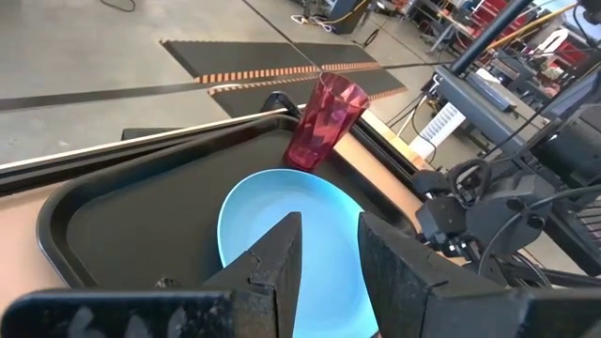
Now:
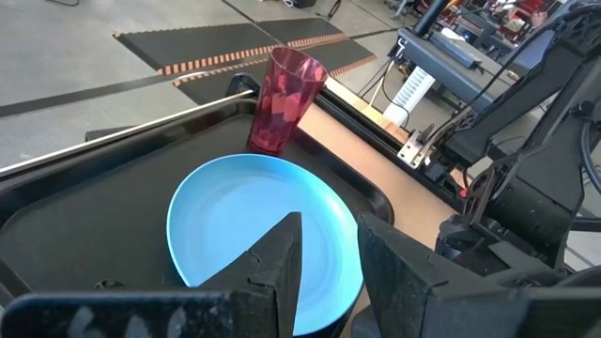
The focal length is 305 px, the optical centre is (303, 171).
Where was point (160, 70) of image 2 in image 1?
[197, 78]
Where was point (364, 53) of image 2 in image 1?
[396, 84]
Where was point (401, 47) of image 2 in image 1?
[436, 83]
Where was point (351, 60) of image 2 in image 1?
[382, 89]
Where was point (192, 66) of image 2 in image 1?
[228, 77]
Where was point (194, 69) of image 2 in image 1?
[230, 80]
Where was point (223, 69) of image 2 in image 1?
[257, 84]
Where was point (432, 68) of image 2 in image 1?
[465, 107]
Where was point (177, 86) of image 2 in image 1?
[212, 95]
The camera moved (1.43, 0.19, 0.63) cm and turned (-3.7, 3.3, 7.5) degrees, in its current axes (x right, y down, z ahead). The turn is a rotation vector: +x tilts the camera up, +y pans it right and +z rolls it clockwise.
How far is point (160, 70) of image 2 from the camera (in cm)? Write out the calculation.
Match in image 1: (197, 78)
Lens distortion: small
Without the rotation = (197, 78) rotated by (3.7, -3.3, -7.5) degrees = (161, 70)
Disparity in x = 161 − 160 = 1 px, too small to triangulate
Estimated depth ≈ 203.1 cm
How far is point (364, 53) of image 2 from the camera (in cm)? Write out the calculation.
Match in image 1: (396, 84)
Lens distortion: small
Without the rotation = (396, 84) rotated by (3.7, -3.3, -7.5) degrees = (366, 53)
Disparity in x = 366 − 364 = 2 px, too small to triangulate
Estimated depth ≈ 410.1 cm
